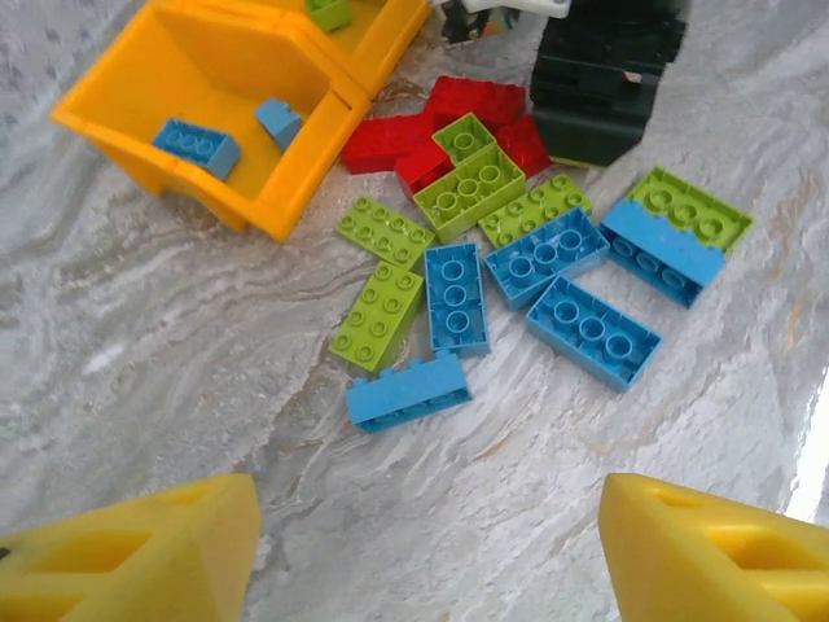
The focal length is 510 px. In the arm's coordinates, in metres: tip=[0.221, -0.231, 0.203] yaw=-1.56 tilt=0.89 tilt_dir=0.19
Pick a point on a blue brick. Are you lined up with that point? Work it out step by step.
Blue brick: pixel (407, 391)
Going straight down, the gripper lands at: (511, 527)
Offset right in the image ~ -0.046 m
Offset up in the image ~ 0.065 m
Image right, in the arm's axes = (cos(yaw), sin(yaw)) = (cos(-1.56), sin(-1.56)) = (0.011, -1.000)
Image up, in the arm's axes = (-sin(yaw), cos(yaw)) = (1.000, 0.011)
Move = offset right * image right + offset up * image up = -0.046 * (0.011, -1.000) + 0.065 * (1.000, 0.011) = (0.064, 0.047) m
New position = tip + move = (0.221, -0.231) + (0.064, 0.047) = (0.285, -0.184) m
Length of the move = sqrt(0.064**2 + 0.047**2) = 0.079 m
Lined up (within 0.02 m)? 0.079 >= 0.02, so no
